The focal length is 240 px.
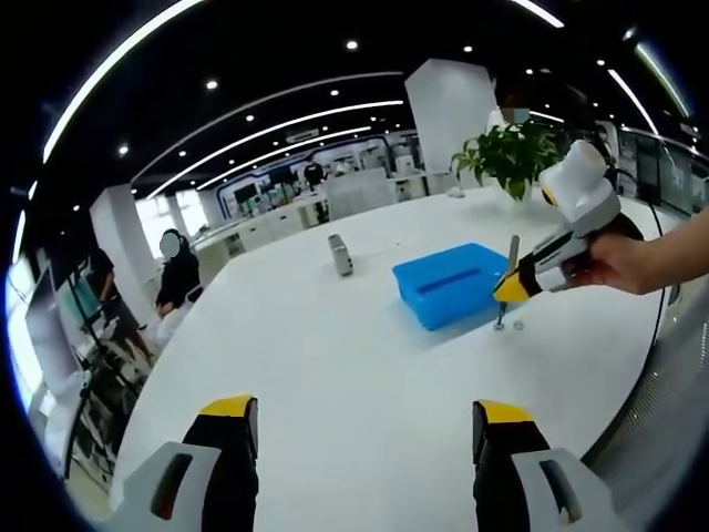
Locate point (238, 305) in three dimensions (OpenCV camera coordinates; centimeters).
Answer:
(-32.3, 4.7, 52.9)

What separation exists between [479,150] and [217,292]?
97.9cm

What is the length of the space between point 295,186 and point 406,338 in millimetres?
5422

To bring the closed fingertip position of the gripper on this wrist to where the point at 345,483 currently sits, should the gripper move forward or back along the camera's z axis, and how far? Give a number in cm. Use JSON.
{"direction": "forward", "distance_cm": 3.7}

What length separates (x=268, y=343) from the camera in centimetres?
36.7

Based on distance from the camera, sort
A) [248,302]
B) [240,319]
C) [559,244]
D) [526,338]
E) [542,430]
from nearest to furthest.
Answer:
[542,430] → [559,244] → [526,338] → [240,319] → [248,302]

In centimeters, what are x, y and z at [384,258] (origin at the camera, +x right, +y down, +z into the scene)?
(4.5, -6.6, 55.2)

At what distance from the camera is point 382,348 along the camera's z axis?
0.300 m

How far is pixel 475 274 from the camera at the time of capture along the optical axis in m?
0.392

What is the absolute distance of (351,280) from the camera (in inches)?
19.34

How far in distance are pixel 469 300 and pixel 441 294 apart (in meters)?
0.075

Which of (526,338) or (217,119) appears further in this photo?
(217,119)

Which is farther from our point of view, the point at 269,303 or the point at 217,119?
the point at 217,119

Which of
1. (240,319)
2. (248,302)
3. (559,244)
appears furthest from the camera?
(248,302)

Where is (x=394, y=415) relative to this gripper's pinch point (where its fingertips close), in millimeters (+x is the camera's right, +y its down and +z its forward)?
(26, 71, 94)

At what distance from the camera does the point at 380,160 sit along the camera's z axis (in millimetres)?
3237

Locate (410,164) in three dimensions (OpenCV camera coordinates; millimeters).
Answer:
(698, -1923, 3279)

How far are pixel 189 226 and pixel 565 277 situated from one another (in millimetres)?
6358

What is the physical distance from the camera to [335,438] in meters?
0.199

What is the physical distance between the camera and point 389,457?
0.558ft

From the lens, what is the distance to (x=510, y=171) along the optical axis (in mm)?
552

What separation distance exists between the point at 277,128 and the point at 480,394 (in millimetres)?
4955

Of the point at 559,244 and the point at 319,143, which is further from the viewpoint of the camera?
the point at 319,143

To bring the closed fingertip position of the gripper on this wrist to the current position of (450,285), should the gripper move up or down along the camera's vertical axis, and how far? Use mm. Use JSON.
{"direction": "up", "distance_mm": 61}

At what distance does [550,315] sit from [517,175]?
511 mm

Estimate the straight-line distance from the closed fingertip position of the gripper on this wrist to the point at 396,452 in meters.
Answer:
0.112

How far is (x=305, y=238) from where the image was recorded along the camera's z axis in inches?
36.39
